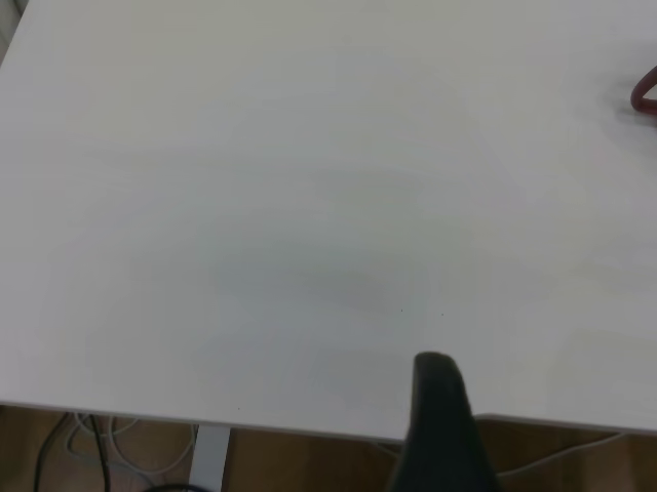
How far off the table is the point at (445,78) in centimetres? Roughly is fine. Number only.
0
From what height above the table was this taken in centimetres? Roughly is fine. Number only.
46
